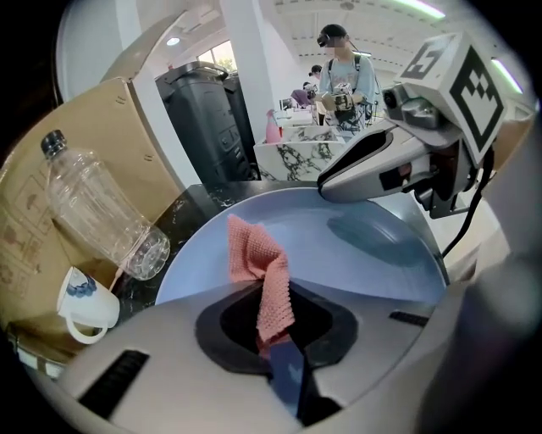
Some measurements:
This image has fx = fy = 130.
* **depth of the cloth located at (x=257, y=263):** 10.8 cm
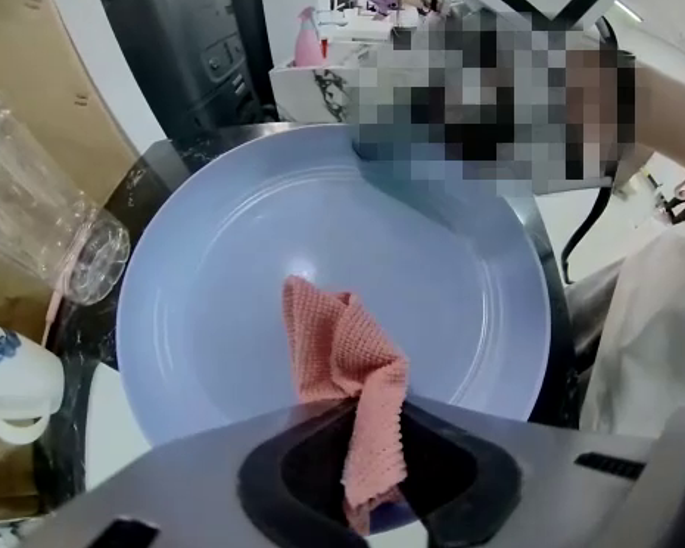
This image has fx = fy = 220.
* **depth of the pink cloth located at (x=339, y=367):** 10.3 cm
